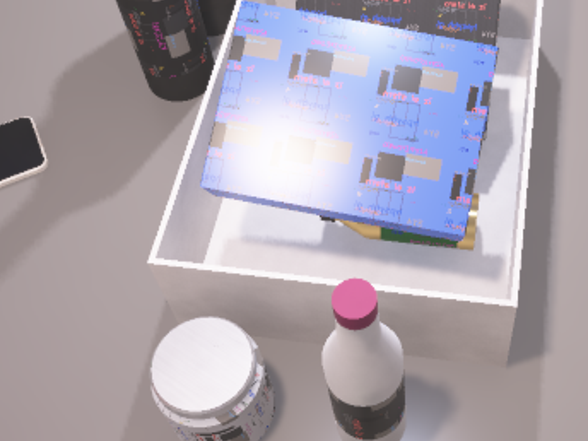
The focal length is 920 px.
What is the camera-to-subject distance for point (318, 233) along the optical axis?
0.90 metres

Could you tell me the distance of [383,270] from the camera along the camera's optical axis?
872mm

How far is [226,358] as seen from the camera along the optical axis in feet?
2.42

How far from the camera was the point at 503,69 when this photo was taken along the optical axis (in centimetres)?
98.7

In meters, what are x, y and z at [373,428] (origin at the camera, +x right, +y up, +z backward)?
(0.063, -0.163, -0.727)

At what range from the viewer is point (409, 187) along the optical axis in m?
0.75

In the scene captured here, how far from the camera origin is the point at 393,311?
2.487ft

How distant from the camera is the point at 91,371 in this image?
85.9cm

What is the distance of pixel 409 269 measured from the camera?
87.0cm

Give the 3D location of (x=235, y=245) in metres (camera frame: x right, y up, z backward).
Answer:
(-0.055, -0.024, -0.908)

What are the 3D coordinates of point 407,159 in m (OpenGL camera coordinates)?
(0.094, 0.050, -0.751)

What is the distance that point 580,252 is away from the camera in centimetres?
86.0
